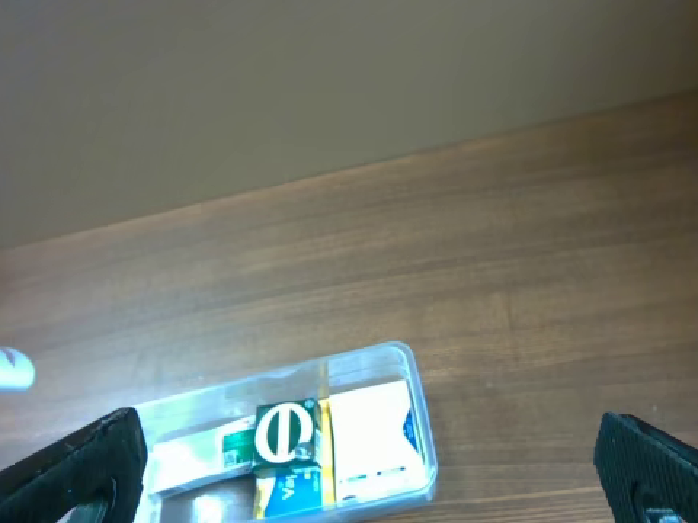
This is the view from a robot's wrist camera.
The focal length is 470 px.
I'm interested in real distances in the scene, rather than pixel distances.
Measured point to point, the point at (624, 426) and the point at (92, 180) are 84.7cm apart.
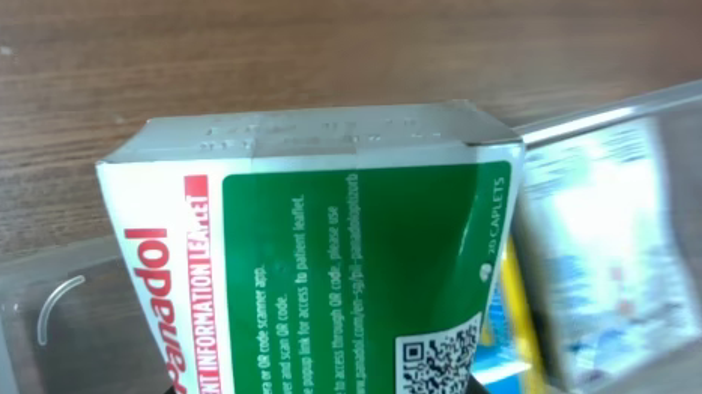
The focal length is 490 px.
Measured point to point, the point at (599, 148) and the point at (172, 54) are 19.2cm apart.
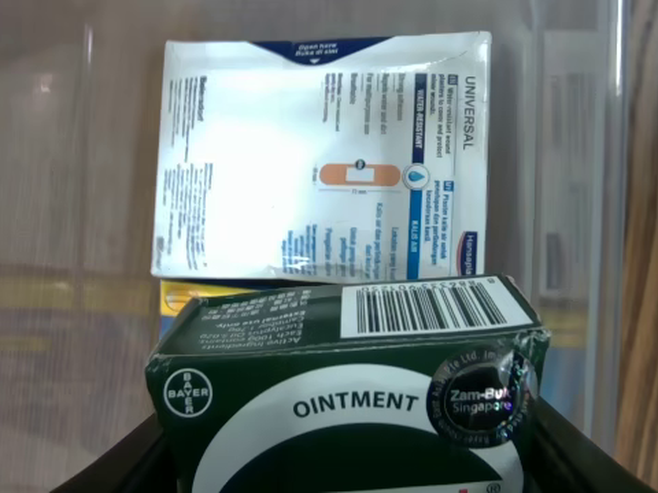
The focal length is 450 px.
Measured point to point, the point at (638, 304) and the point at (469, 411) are 13.5cm apart.
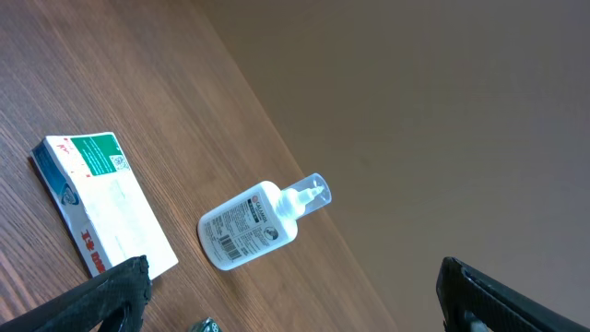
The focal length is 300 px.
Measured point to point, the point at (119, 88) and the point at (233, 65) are 31.9cm apart.
